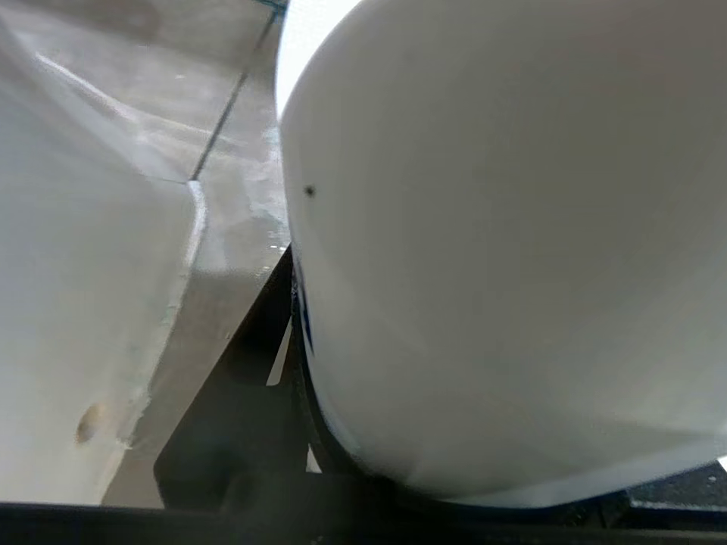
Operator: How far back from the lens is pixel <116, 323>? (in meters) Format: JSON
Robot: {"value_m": 0.242}
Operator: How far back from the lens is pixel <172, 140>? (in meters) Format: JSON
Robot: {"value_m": 0.328}
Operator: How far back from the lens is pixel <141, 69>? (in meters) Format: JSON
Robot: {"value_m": 0.344}
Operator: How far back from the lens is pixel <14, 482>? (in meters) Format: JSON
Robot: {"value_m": 0.197}
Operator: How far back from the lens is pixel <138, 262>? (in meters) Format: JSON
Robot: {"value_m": 0.252}
